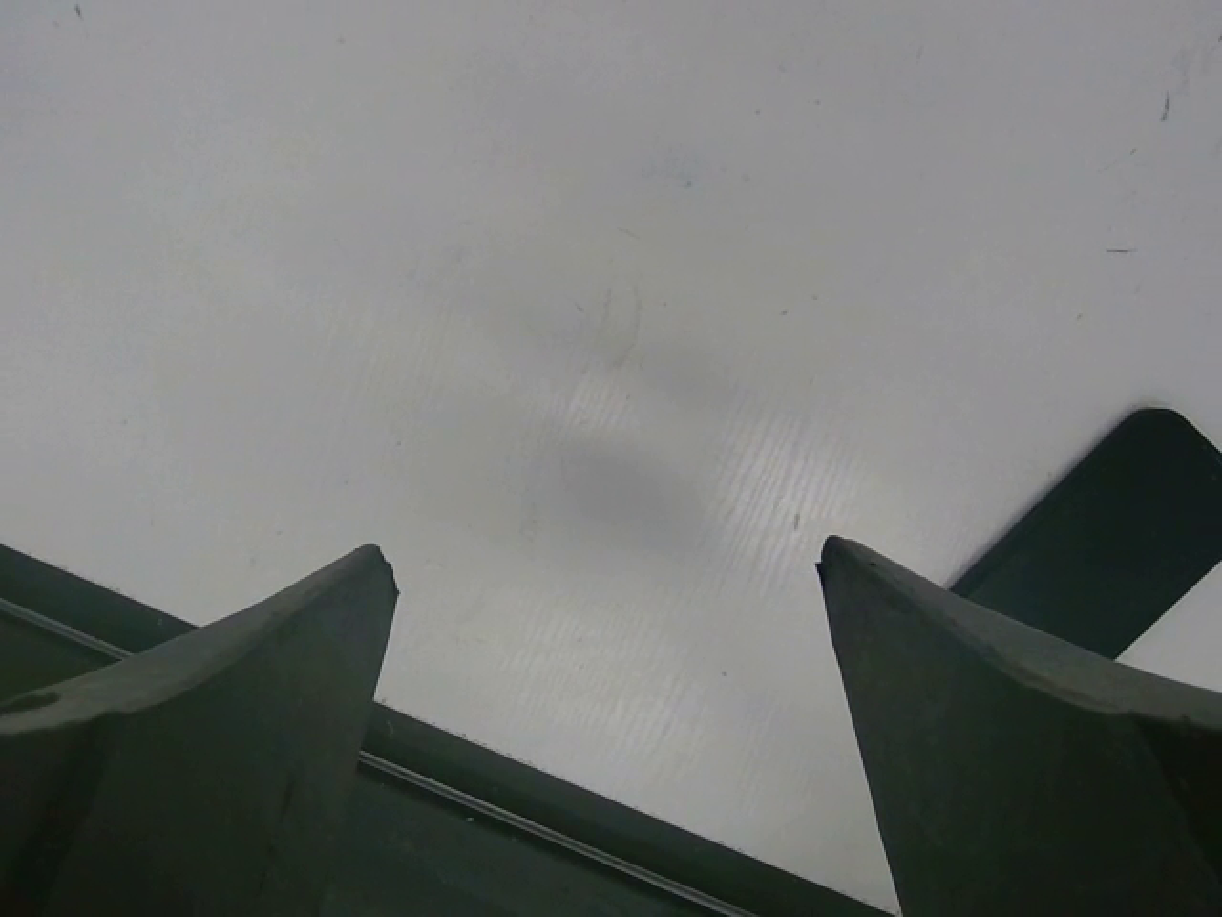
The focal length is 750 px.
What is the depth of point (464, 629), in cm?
37.8
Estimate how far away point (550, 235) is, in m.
0.363
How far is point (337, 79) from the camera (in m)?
0.364
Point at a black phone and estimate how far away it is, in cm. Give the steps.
Pixel: (1121, 535)
Edge pixels: (1054, 488), (1169, 608)
Apparent size = √((1169 - 1054)² + (608 - 488)²) = 166 px
Actual size ≈ 7.8 cm
Distance = focal length × actual size / apparent size = 750 × 7.8 / 166 = 35.2 cm
